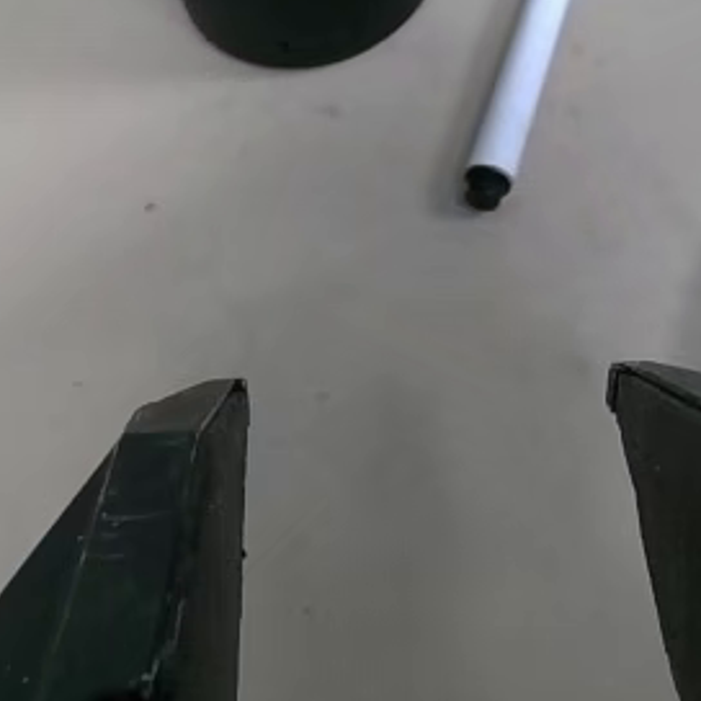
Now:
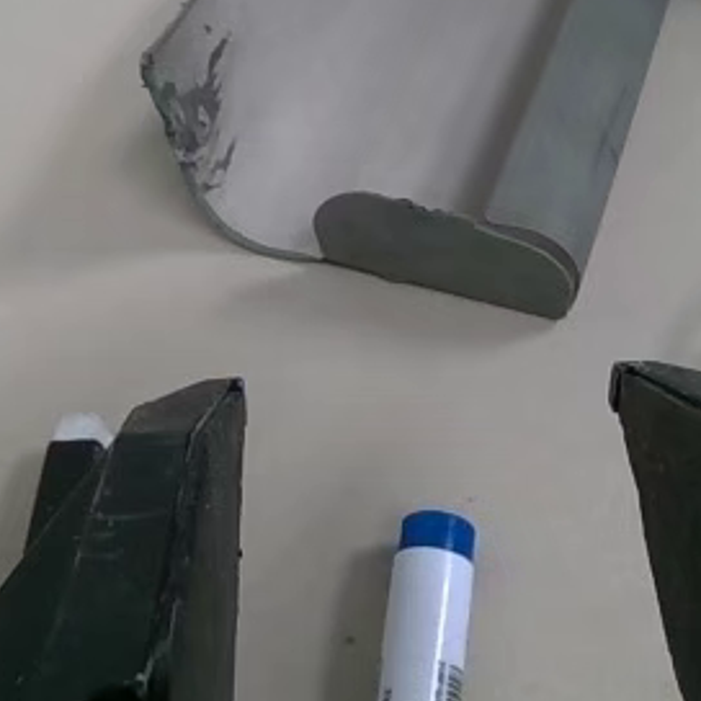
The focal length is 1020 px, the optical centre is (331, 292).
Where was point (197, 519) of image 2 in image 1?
on the gripper
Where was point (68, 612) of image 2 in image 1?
on the gripper
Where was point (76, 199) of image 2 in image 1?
out of view
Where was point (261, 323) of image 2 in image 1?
out of view
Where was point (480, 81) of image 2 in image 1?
out of view
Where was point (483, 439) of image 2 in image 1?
out of view
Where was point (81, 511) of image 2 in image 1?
on the gripper
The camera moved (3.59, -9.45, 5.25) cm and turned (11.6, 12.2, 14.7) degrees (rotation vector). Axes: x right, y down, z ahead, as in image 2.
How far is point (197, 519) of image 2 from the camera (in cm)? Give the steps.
Match in image 1: it moves with the camera, so can't triangulate
Estimated depth ≈ 7.2 cm
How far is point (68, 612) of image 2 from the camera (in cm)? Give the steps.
Match in image 1: it moves with the camera, so can't triangulate
Estimated depth ≈ 6.4 cm
